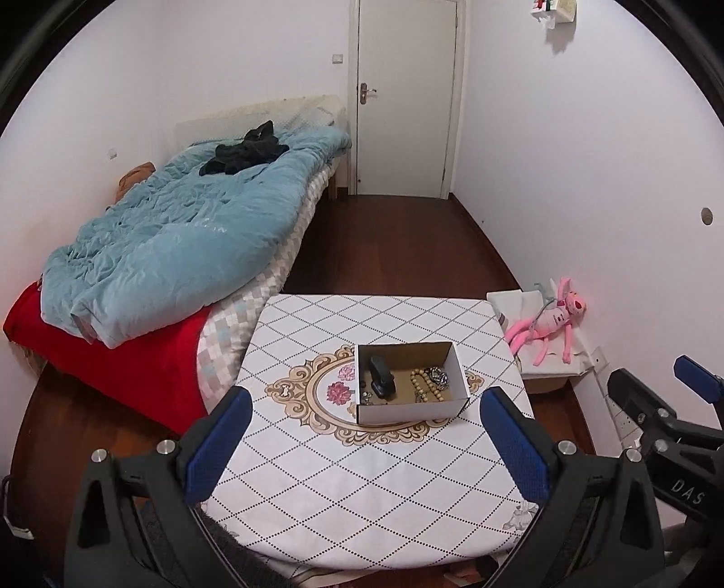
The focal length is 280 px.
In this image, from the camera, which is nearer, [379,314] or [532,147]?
[379,314]

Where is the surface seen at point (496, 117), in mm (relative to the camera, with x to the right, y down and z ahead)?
(812, -1167, 1267)

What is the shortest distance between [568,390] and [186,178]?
2.195m

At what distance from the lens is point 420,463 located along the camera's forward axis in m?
0.373

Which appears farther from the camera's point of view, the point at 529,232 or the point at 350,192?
the point at 350,192

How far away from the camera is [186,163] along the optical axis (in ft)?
4.673

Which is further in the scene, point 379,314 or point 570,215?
point 570,215

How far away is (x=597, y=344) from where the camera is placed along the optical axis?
70.9cm

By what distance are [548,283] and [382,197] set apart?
5.655 ft

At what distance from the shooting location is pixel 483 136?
1.513 meters

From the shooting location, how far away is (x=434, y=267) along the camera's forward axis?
1541mm

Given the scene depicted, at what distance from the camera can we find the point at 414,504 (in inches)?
12.78

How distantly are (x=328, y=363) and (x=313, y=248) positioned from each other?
1258 mm

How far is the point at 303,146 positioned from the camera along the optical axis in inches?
53.93

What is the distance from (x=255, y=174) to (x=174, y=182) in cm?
58.2

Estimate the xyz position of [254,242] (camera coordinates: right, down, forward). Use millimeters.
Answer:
(-270, -159, 634)

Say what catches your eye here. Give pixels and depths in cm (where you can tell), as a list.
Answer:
- open cardboard box (410, 409): 39.5 cm
- table (362, 492): 33.9 cm
- beaded bracelet (426, 386)

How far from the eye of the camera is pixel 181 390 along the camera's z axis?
0.481m
